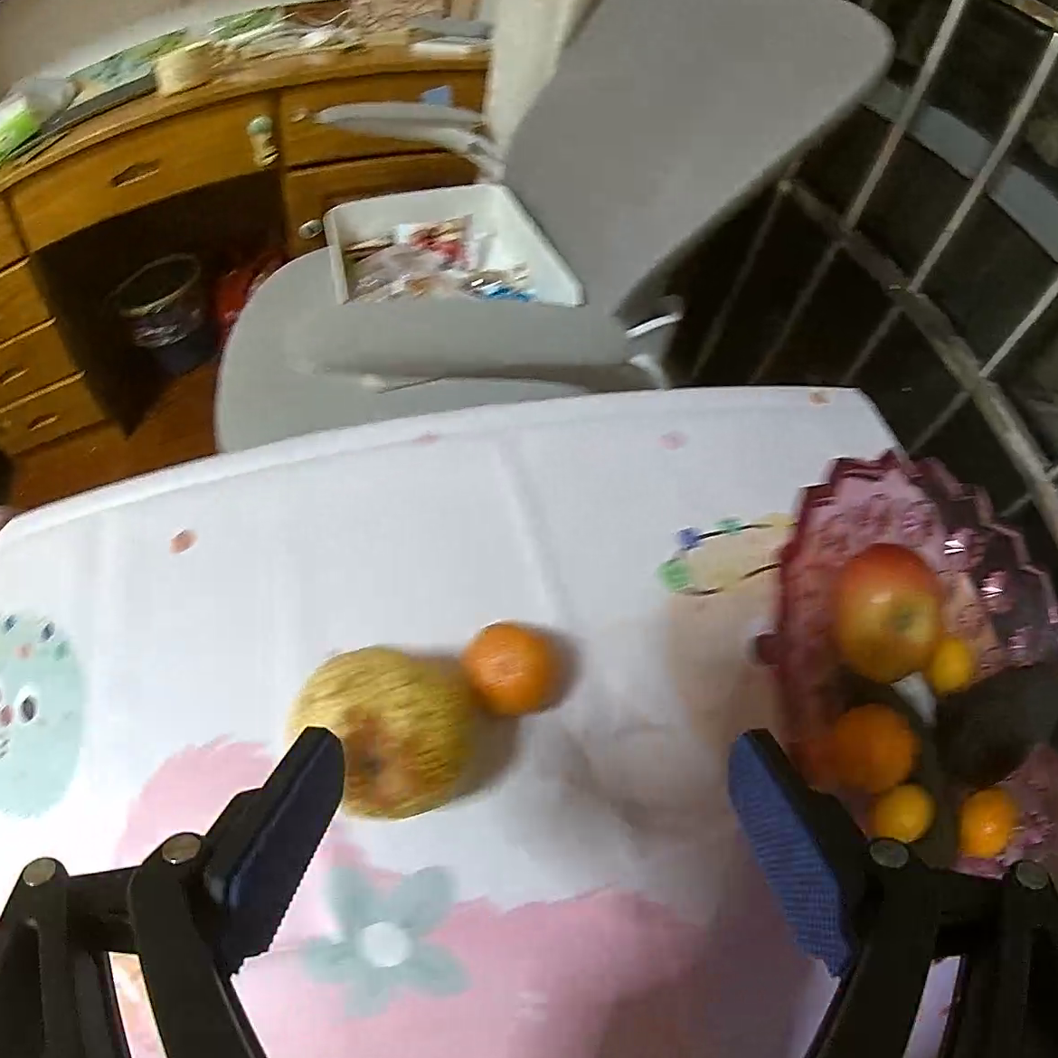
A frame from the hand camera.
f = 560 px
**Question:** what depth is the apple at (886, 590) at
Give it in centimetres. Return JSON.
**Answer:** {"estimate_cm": 21.8}

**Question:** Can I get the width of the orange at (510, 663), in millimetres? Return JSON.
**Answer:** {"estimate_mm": 39}

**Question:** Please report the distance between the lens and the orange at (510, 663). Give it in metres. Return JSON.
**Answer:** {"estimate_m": 0.222}

